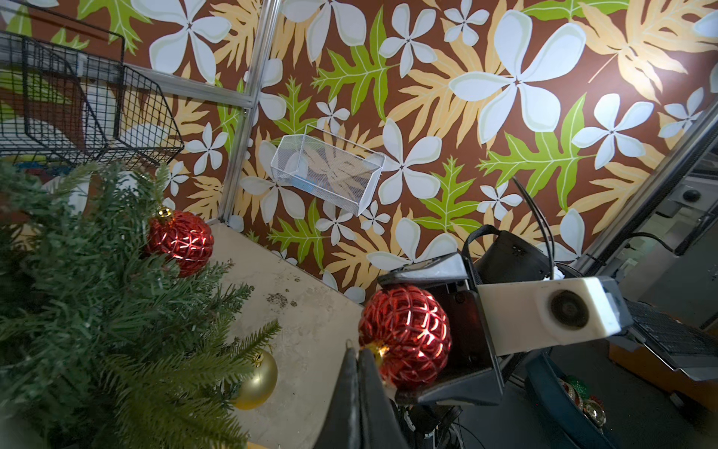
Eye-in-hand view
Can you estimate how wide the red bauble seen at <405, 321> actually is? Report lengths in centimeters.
4.2 cm.
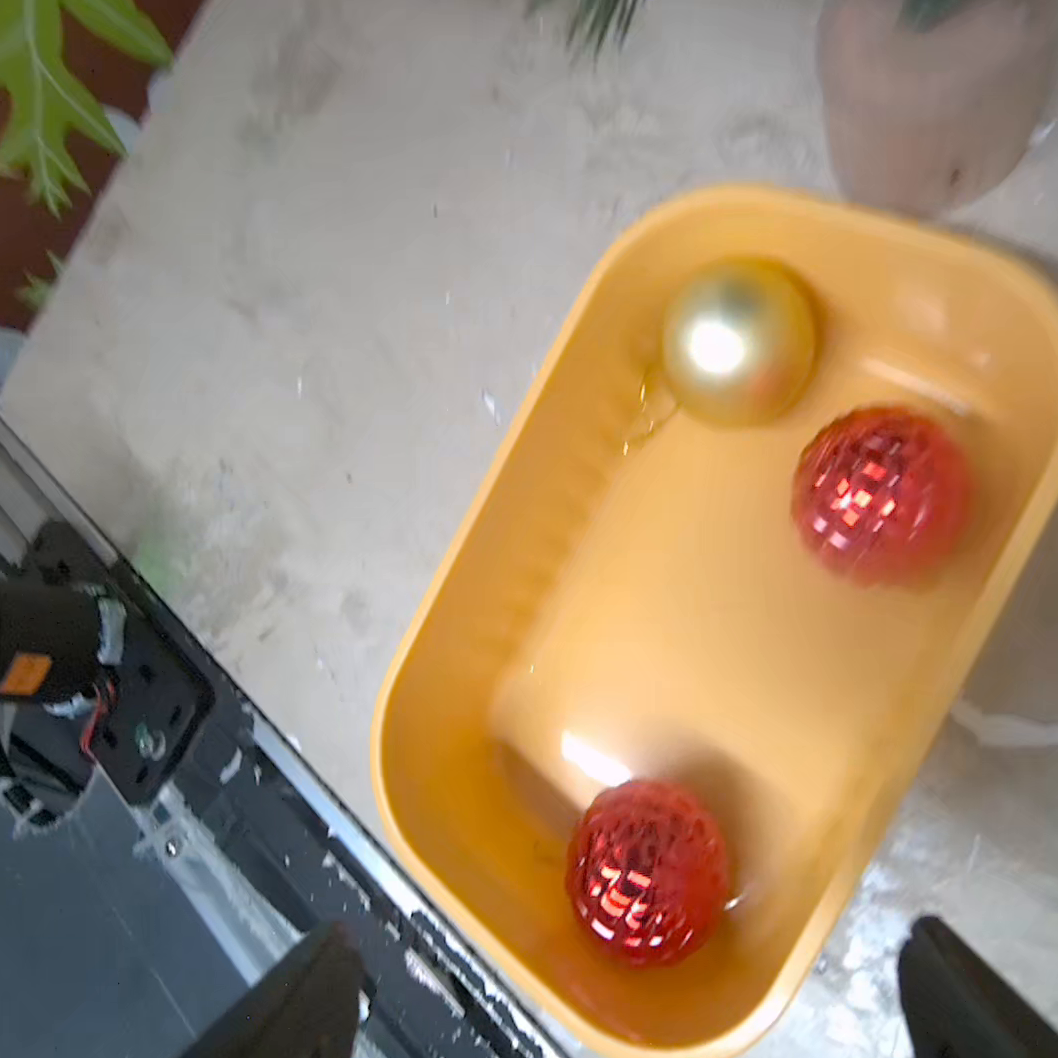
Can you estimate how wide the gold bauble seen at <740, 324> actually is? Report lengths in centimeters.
5.4 cm.
